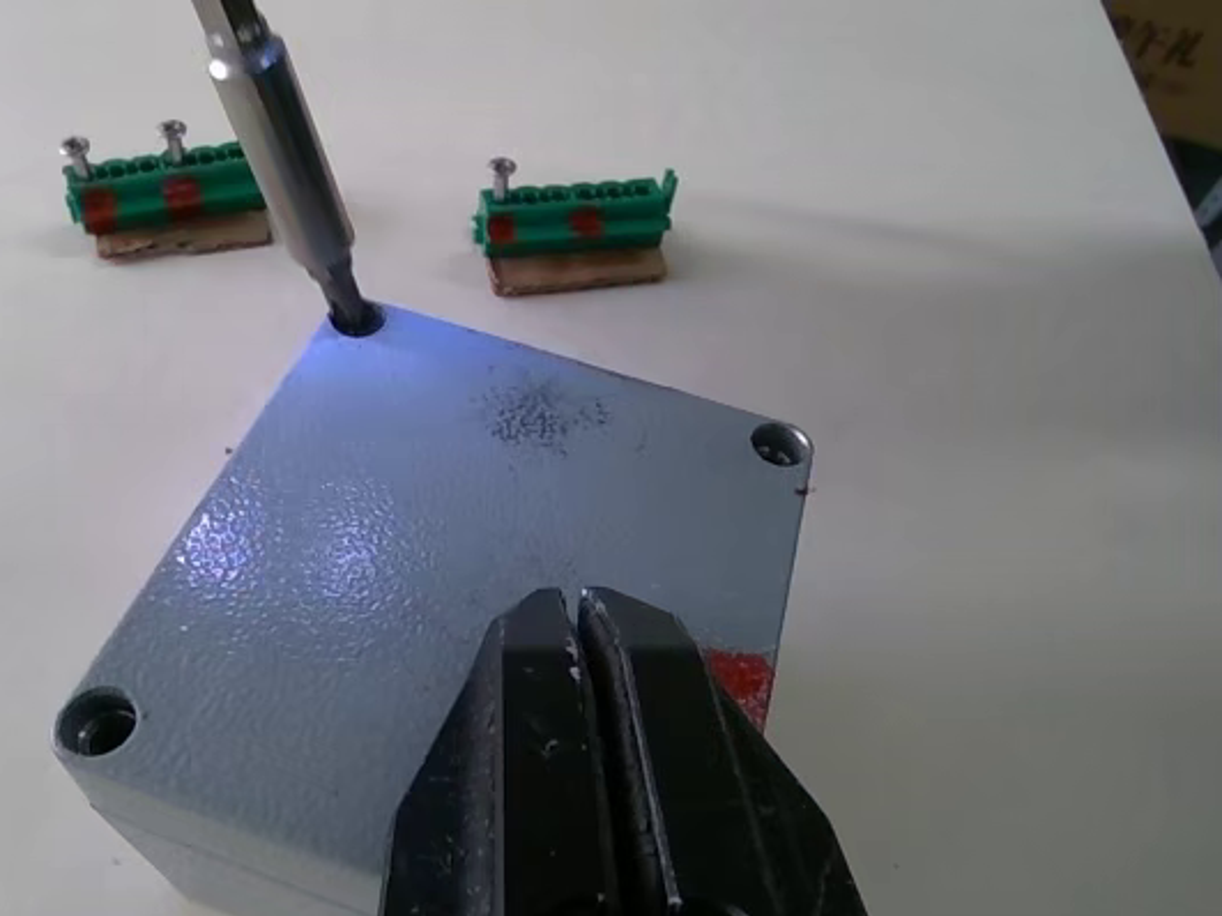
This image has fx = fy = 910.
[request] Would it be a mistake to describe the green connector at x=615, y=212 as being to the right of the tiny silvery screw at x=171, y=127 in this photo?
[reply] no
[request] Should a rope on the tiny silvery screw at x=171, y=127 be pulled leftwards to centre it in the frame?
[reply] no
